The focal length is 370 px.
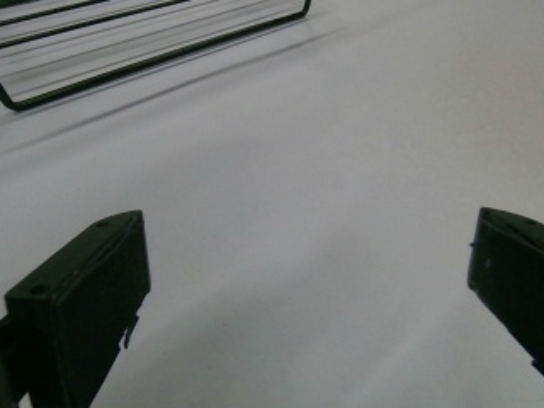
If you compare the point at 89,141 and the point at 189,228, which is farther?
the point at 89,141

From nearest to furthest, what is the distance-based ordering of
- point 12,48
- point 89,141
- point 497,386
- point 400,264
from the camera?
1. point 497,386
2. point 400,264
3. point 89,141
4. point 12,48

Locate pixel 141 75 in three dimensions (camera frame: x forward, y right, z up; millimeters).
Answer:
(212, -75, 74)

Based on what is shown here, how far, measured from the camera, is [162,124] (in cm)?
19.0

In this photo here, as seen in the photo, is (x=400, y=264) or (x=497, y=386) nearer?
(x=497, y=386)

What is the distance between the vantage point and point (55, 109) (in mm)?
189

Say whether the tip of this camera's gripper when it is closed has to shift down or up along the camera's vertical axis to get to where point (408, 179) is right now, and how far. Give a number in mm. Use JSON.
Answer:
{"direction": "up", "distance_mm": 20}

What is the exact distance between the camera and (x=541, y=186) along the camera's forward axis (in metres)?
0.188

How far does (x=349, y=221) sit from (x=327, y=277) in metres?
0.030

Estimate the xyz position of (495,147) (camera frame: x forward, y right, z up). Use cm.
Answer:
(20.2, 12.3, 3.1)

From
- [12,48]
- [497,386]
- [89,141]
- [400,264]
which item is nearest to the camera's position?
[497,386]

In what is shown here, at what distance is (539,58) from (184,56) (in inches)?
9.81

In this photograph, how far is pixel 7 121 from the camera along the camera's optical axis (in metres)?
0.182

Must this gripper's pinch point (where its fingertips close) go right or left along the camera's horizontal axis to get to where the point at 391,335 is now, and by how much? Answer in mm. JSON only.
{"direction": "right", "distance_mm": 35}

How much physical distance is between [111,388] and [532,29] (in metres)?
0.367

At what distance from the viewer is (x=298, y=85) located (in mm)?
219

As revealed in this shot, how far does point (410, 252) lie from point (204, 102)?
131 millimetres

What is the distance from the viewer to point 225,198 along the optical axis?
165 millimetres

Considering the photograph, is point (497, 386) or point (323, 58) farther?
point (323, 58)

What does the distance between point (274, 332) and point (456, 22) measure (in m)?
0.280

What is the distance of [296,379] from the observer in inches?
4.86

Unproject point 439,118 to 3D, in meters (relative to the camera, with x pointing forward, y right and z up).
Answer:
(0.213, 0.097, 0.050)

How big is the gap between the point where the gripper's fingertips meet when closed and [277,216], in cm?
4.9

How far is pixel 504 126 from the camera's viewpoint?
0.214 metres

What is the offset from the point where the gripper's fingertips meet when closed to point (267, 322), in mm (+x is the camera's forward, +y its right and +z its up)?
(21, -11, -35)

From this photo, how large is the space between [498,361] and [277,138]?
0.134m

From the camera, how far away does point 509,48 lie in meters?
0.268
